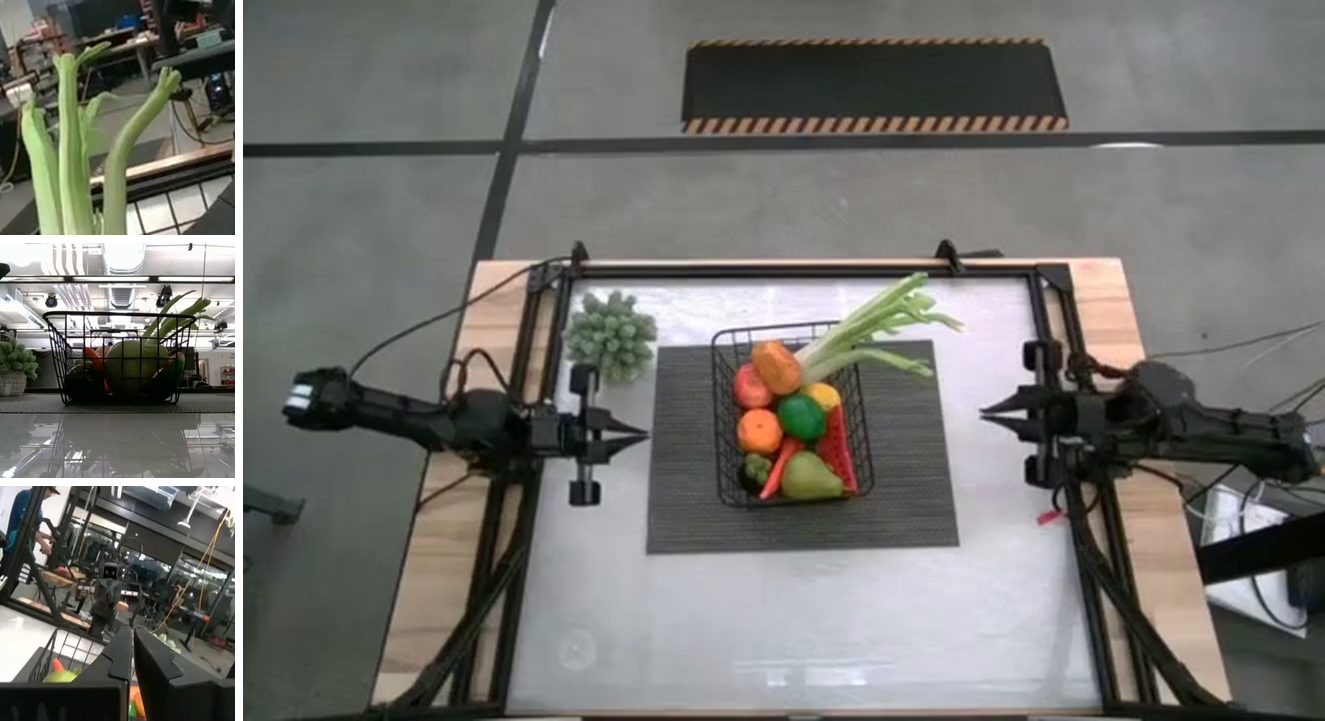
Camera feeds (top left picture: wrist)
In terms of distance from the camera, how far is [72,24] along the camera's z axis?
430.3 centimetres

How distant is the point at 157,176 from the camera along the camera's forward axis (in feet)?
2.157

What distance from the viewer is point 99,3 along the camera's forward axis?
4274 mm

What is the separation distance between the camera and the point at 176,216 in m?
0.536
